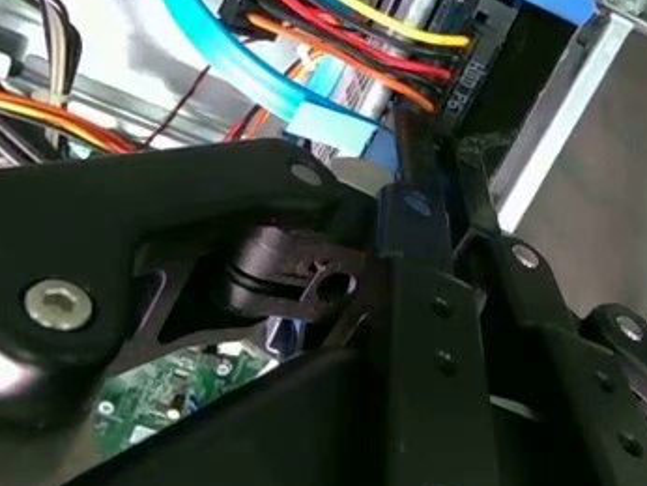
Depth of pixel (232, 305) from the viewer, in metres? approx. 0.113 metres
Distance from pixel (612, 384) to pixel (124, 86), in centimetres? approx. 26.1 centimetres
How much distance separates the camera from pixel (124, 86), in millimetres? approx. 309 millimetres
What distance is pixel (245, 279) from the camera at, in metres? approx. 0.112 metres
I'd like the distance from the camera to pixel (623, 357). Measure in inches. approx. 4.3 inches
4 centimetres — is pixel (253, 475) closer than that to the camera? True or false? false
